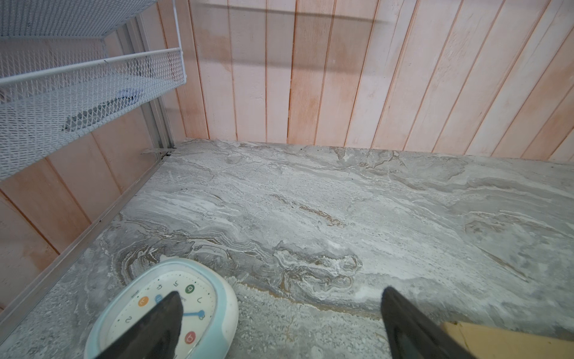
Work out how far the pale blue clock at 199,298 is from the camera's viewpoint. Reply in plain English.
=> The pale blue clock at 199,298 sits about 16.8 centimetres away.
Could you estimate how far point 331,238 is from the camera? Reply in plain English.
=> I'd say 26.8 centimetres.
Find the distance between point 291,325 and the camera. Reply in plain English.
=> Depth: 18.9 centimetres.
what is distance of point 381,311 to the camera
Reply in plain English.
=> Its depth is about 9.4 centimetres.
